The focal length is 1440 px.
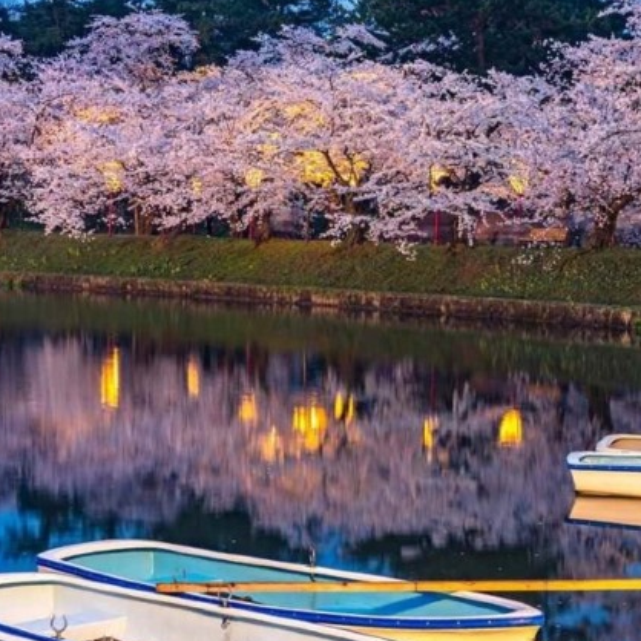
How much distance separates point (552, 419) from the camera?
74.9 ft

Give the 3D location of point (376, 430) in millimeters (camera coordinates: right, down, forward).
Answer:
(842, 1649, 21637)

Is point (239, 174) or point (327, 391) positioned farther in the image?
point (239, 174)

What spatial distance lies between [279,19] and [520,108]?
1577 centimetres

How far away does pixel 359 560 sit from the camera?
1361 centimetres

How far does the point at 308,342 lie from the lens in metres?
33.1

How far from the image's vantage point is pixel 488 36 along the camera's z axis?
46655mm

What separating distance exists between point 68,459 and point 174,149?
30804 mm

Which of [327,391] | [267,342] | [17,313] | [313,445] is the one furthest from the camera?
[17,313]

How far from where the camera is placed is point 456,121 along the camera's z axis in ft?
141

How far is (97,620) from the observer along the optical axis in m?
9.19

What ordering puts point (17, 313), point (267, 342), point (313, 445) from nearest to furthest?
1. point (313, 445)
2. point (267, 342)
3. point (17, 313)

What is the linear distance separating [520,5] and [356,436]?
28.0m

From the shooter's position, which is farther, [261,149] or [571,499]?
[261,149]

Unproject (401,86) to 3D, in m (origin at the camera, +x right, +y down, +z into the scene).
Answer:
(2.46, -7.14, 44.16)

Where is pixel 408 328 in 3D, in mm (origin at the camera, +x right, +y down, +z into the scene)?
(2236, 214, 36508)

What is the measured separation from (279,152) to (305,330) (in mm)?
11427

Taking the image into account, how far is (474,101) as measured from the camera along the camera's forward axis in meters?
42.6

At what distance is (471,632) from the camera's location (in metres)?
8.60

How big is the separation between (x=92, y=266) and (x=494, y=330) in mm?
19979

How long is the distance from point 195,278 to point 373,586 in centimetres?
3842

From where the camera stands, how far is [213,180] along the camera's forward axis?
1905 inches
